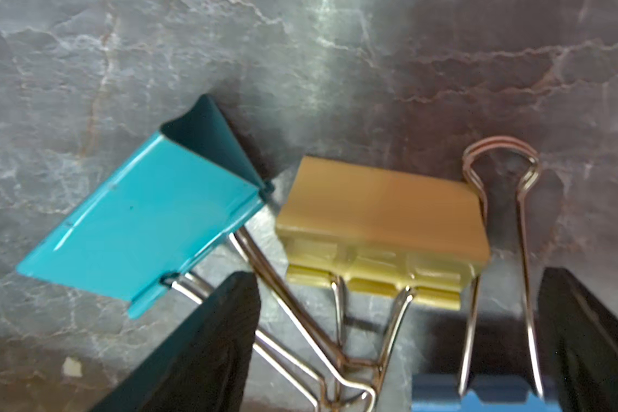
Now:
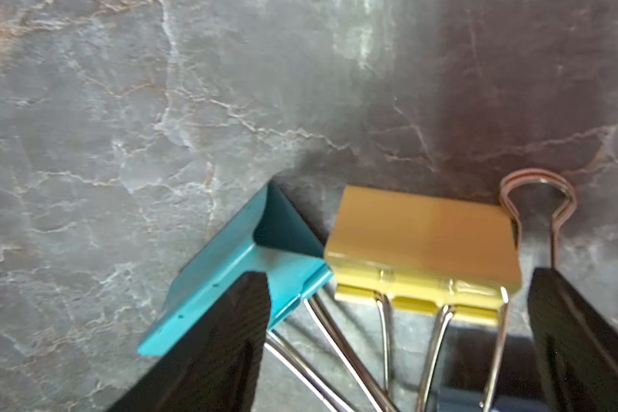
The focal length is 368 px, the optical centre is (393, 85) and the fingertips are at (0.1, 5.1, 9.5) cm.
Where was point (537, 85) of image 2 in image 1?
out of view
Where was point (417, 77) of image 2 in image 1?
out of view
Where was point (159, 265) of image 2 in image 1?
[30, 130]
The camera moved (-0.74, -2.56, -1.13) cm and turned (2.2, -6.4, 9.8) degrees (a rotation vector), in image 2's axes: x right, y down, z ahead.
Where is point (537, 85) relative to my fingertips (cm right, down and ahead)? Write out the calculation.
In image 1: out of view, so can't triangulate
Depth by eye ≈ 10.6 cm
Right of the camera = (x − centre x) × depth ÷ focal length = (537 − 393) × 10.6 ÷ 368 = 4.1 cm
Down from the camera = (y − centre y) × depth ÷ focal length = (85 − 85) × 10.6 ÷ 368 = 0.0 cm
Offset = (right, down, depth) − fingertips = (4.1, 0.0, 10.6) − (0.1, 5.1, 9.5) = (4.0, -5.1, 1.1) cm
Between the fingers? no
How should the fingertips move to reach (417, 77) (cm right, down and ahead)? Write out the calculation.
In image 1: out of view, so can't triangulate
Depth by eye ≈ 10.9 cm
Right of the camera = (x − centre x) × depth ÷ focal length = (417 − 393) × 10.9 ÷ 368 = 0.7 cm
Down from the camera = (y − centre y) × depth ÷ focal length = (77 − 85) × 10.9 ÷ 368 = -0.2 cm
Offset = (right, down, depth) − fingertips = (0.7, -0.2, 10.9) − (0.1, 5.1, 9.5) = (0.6, -5.3, 1.4) cm
Between the fingers? no
